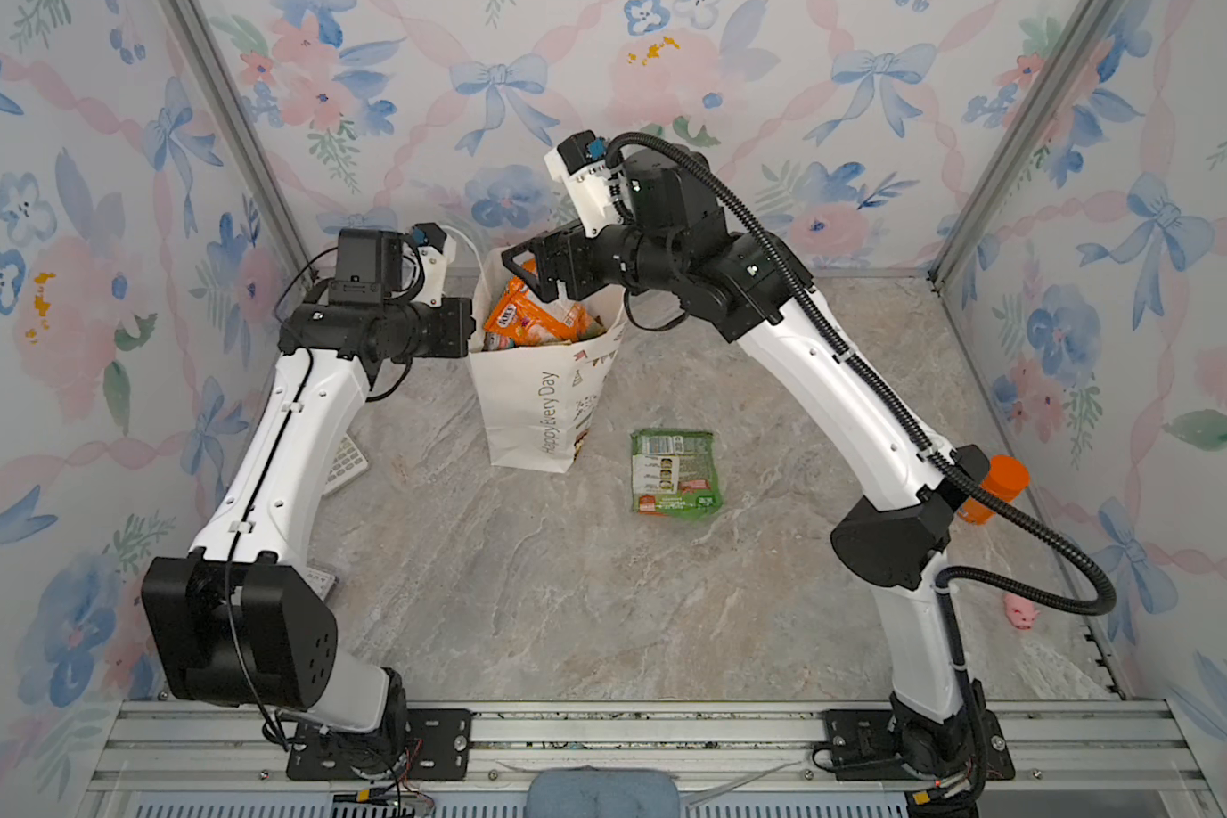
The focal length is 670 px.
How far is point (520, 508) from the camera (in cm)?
94.3
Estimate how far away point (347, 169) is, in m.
1.10
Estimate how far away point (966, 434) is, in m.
1.03
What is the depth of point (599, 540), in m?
0.91
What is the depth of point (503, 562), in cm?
89.3
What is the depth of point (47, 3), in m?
0.67
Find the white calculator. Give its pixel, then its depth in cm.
(348, 462), 97.2 cm
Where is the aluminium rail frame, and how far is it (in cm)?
(155, 748), 76.9 cm
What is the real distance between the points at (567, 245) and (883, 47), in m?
0.65
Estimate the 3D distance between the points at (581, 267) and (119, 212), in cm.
56.8
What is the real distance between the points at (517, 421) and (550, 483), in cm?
13.3
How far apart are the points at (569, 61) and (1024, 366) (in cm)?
84.5
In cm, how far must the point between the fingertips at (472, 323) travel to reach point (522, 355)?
8.2
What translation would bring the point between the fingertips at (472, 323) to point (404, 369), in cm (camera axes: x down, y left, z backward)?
5.3, 5.4, 11.1
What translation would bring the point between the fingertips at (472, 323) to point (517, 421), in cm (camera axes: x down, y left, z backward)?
13.0, -4.8, -6.5
